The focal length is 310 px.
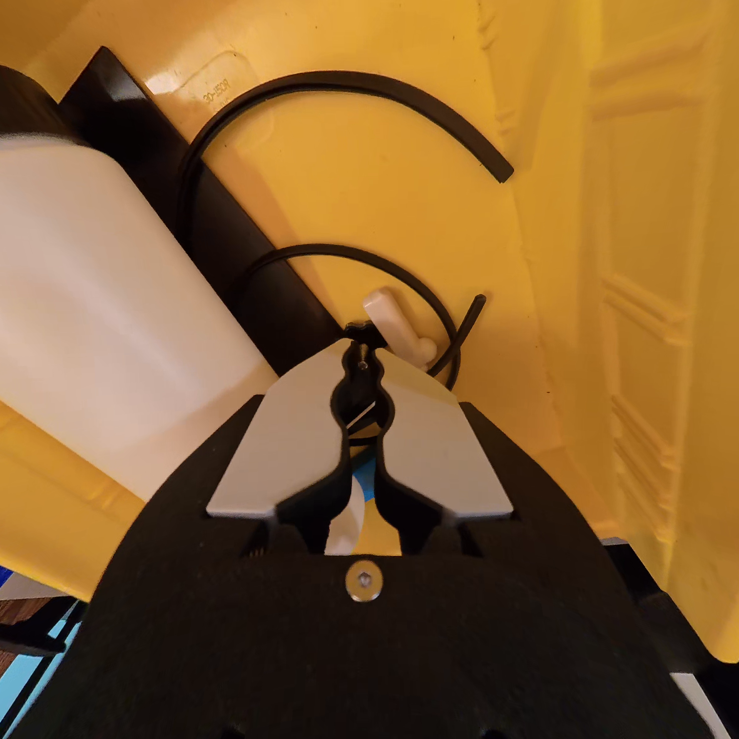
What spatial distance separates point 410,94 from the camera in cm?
10.0

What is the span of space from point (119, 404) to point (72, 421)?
1.5cm

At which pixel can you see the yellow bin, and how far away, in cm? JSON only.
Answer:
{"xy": [399, 200], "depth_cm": 12.1}

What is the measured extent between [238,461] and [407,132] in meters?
0.120

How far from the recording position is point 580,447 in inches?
6.42

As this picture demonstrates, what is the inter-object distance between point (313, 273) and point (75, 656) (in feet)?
0.425

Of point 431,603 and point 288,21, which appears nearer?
point 431,603

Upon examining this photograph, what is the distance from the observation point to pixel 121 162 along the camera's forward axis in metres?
0.118

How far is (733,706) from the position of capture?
1.101 feet

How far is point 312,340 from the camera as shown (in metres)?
0.158

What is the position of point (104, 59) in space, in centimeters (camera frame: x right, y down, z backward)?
(-8.7, -10.2, -10.2)

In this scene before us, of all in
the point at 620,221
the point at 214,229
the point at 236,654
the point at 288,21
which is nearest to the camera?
the point at 236,654

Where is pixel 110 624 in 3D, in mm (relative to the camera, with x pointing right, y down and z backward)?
(-40, 40, -49)

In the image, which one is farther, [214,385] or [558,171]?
[214,385]

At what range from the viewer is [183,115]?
11.1 cm

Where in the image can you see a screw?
(360, 334)

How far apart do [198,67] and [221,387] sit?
0.107 meters

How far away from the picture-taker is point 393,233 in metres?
0.128

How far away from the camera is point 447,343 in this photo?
0.511 ft
